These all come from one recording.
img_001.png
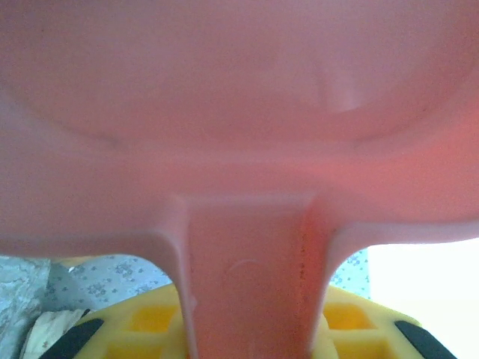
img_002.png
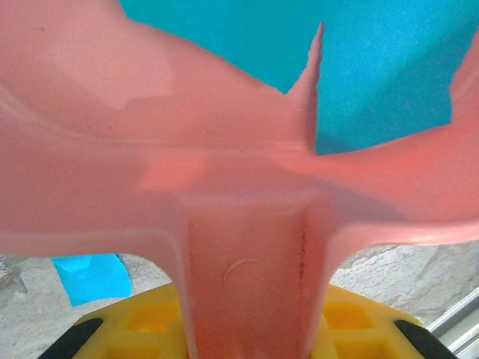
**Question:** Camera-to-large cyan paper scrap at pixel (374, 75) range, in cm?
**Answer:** Around 7.2 cm.

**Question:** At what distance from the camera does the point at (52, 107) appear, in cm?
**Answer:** Around 7.2 cm.

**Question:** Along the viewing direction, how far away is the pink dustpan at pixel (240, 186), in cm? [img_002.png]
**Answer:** Around 5.9 cm.

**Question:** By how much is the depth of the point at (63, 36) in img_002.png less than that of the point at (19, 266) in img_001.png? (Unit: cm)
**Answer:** 52.2 cm.

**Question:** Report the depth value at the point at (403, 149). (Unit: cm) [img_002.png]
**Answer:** Around 7.1 cm.

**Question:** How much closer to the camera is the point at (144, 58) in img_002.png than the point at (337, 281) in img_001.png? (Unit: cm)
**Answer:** 85.8 cm.

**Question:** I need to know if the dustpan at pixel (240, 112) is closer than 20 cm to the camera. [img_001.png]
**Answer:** Yes.

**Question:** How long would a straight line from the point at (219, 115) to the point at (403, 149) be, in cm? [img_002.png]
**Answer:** Around 4.6 cm.

